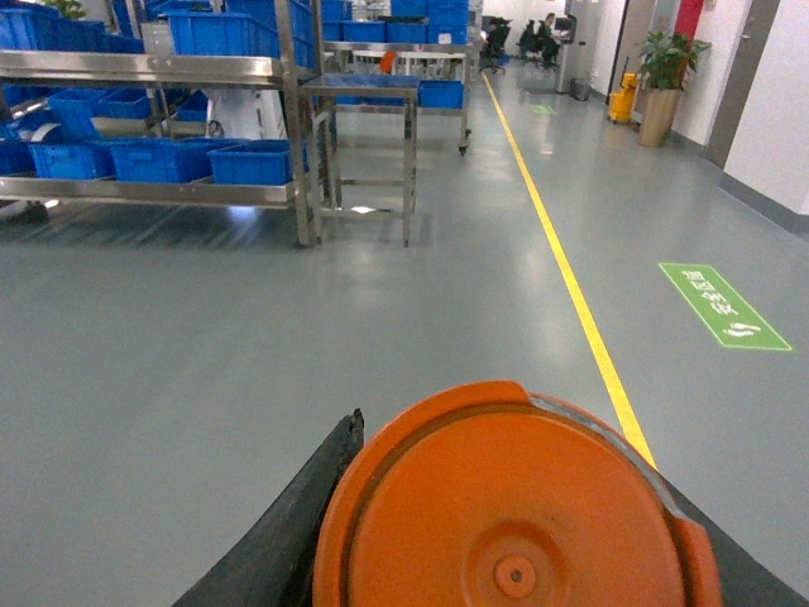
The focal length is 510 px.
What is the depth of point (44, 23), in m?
2.139
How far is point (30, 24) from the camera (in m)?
2.079
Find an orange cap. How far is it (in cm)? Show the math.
Position in the image: (506, 507)
Opposite edges: (334, 493), (670, 493)
Span in pixels = 670 - 334 = 336 px
Physical span: about 4.4 cm
Depth = focal length * physical span / span in pixels = 510 * 4.4 / 336 = 6.7 cm
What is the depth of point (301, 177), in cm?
248.5
